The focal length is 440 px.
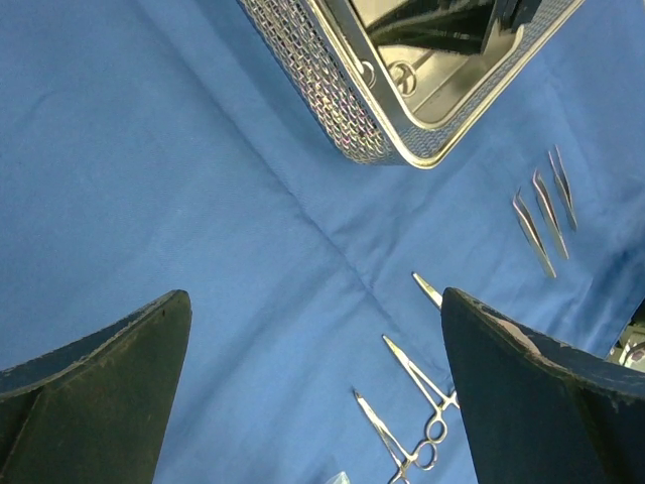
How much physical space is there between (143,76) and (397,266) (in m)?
0.225

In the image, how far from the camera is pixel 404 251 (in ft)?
1.169

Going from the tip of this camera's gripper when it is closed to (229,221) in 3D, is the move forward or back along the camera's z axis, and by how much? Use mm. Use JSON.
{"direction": "forward", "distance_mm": 127}

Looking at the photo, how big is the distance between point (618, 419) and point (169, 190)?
24.2 centimetres

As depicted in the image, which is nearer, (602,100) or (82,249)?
(82,249)

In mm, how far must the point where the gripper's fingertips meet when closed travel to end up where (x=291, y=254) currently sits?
153

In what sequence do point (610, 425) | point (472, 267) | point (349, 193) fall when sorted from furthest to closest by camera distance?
point (472, 267) → point (349, 193) → point (610, 425)

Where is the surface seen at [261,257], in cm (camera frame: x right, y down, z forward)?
(-4.0, 1.0, 28.9)

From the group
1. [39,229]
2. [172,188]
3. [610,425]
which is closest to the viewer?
[610,425]

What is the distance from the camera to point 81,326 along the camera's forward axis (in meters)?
0.234

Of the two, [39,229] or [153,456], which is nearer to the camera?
[153,456]

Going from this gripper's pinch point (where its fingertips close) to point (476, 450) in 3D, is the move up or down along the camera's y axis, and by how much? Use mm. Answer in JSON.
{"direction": "down", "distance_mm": 37}

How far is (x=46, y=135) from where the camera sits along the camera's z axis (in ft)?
0.728

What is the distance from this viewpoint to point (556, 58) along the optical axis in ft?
1.508

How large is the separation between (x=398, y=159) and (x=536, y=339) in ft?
0.618

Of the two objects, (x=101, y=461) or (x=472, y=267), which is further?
(x=472, y=267)

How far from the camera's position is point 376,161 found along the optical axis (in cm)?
29.4

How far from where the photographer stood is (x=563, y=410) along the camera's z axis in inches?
2.92

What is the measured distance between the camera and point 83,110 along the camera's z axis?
230 mm

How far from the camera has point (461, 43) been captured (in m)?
0.269

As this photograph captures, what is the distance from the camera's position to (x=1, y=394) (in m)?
0.064

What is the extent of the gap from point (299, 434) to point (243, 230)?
152 mm

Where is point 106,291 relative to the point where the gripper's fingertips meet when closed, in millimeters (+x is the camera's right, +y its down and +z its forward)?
(-117, 9, 91)

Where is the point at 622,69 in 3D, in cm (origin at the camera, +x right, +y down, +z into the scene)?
(37.0, -21.4, 53.6)

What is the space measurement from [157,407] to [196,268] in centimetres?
15.6

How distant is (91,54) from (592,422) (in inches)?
10.47

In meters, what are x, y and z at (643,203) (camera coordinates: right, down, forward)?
(0.422, -0.051, 0.571)
